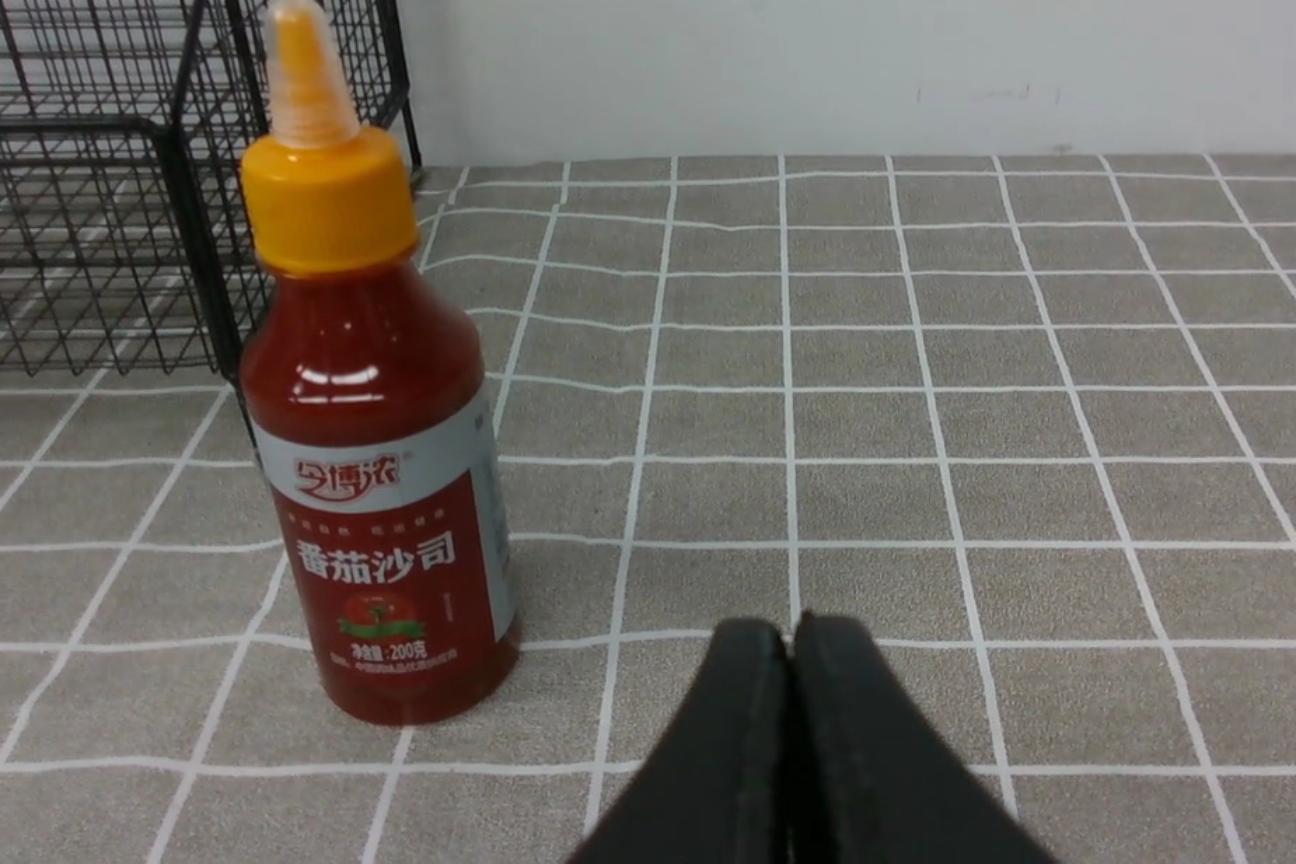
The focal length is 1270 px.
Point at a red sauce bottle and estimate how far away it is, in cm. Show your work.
Location: (363, 364)
Edge pixels: (243, 388), (475, 329)
Apparent span = sqrt((475 - 243)**2 + (388 - 329)**2) = 239 px
Physical span ~ 5.1 cm
Distance from the camera = focal length * physical span / apparent span = 1270 * 5.1 / 239 = 27.1 cm
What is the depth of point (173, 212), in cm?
33.8
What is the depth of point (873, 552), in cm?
37.7
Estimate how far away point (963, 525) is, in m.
0.388
